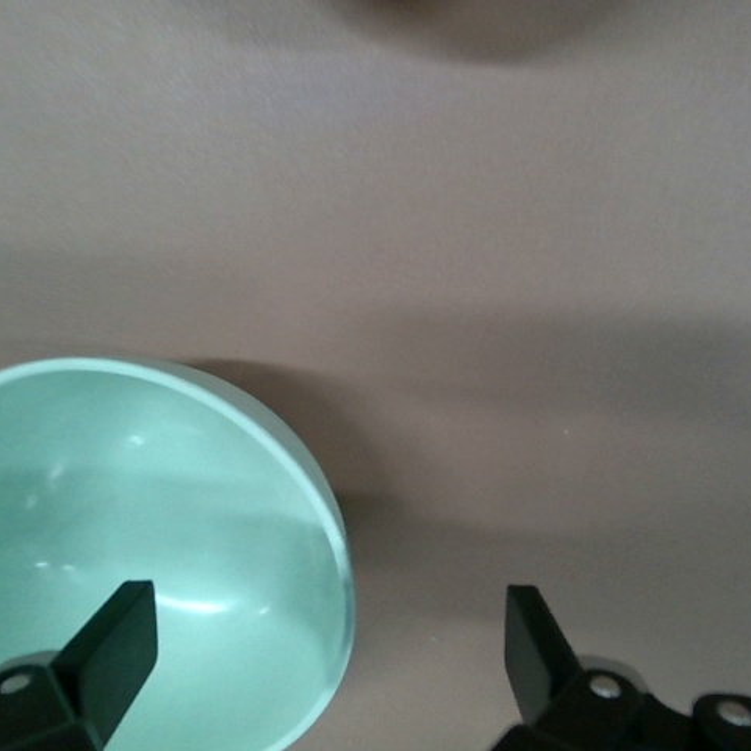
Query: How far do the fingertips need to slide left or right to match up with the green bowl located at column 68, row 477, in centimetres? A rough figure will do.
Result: left: 9 centimetres
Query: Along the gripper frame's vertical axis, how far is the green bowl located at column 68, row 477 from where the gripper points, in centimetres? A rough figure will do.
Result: up: 2 centimetres
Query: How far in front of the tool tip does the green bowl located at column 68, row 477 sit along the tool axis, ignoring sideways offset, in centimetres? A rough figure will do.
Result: 4 centimetres
